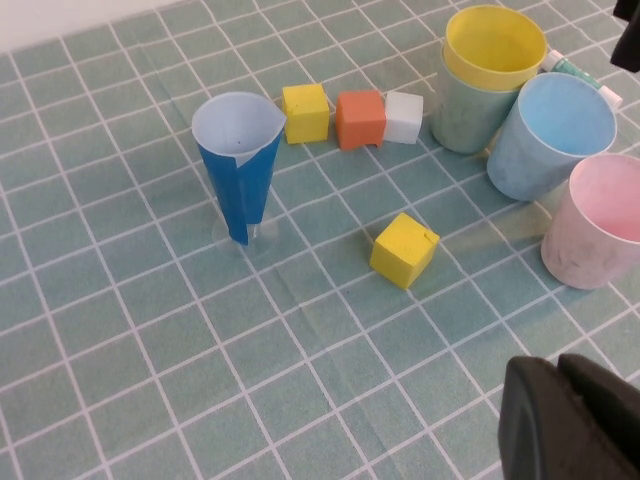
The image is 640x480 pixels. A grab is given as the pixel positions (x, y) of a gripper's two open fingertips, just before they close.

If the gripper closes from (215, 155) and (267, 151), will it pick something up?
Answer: No

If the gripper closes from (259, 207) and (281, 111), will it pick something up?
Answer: Yes

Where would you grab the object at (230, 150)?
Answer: [[180, 156], [301, 149]]

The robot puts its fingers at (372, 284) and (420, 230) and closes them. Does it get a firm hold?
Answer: Yes

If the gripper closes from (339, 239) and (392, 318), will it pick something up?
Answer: No

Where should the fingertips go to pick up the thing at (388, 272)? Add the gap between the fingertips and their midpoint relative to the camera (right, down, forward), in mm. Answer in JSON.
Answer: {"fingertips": [[371, 238], [431, 282]], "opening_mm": 58, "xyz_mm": [62, 11, 471]}

